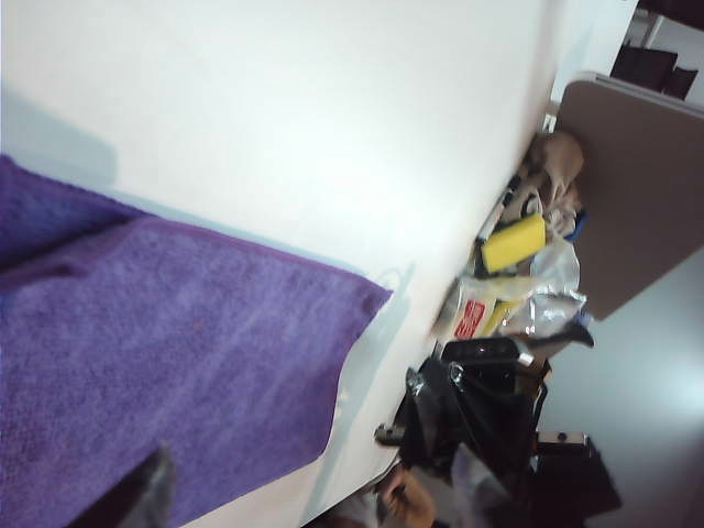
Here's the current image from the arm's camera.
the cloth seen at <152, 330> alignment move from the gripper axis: left: 2.5 in, down: 0.9 in
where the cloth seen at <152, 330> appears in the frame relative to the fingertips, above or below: above
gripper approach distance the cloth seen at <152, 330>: 2.9 in
